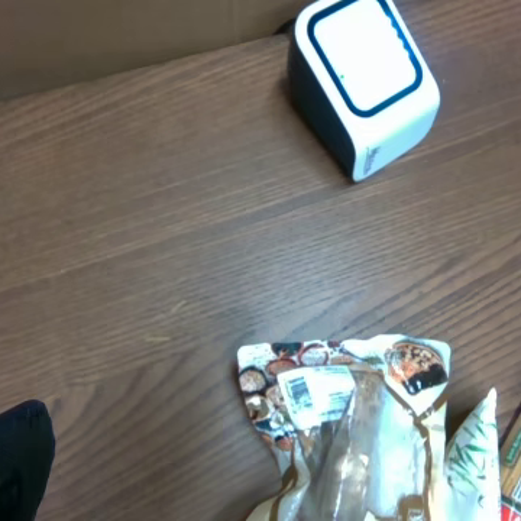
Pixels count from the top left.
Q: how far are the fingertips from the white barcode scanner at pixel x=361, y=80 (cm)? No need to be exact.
Around 31 cm, I'd say.
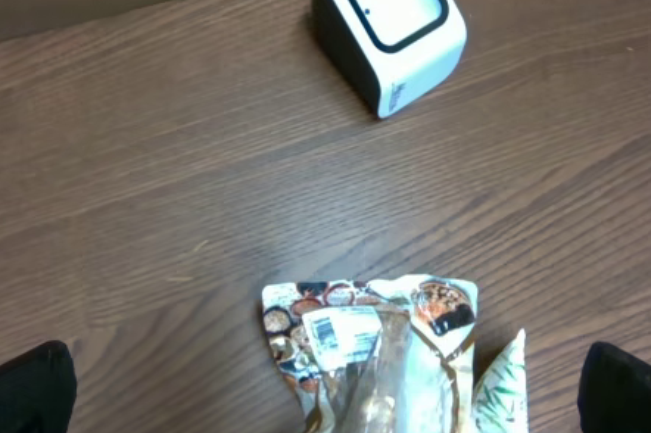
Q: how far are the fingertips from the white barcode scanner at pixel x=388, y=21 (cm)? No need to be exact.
Around 31 cm, I'd say.
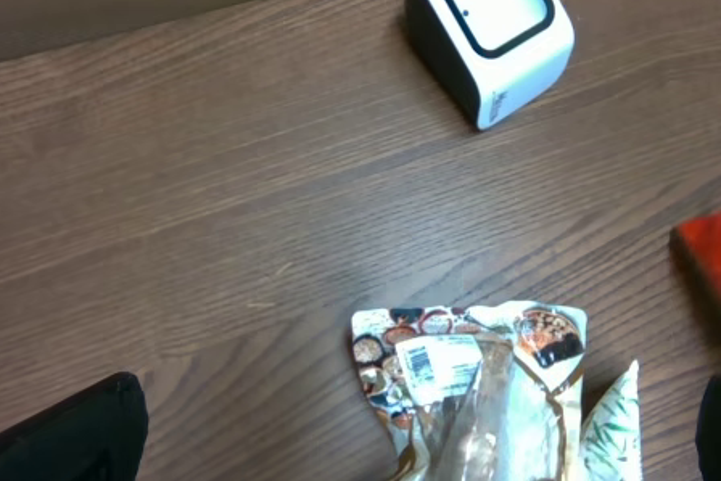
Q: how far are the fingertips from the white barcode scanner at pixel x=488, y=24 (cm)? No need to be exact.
Around 31 cm, I'd say.
